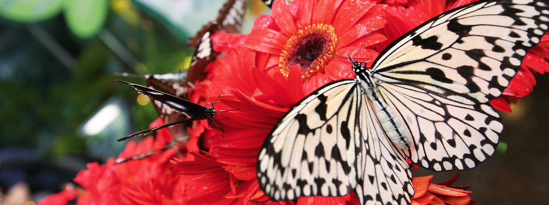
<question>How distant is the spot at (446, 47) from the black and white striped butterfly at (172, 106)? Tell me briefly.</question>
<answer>About 107 mm.</answer>
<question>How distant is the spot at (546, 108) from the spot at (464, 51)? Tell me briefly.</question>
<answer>About 104 mm.</answer>
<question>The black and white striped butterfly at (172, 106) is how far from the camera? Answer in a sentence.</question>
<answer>I'd say 144 mm.</answer>
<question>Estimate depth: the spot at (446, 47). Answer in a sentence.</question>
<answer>Its depth is about 114 mm.</answer>
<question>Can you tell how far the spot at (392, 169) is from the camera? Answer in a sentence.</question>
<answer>It's roughly 126 mm from the lens.</answer>
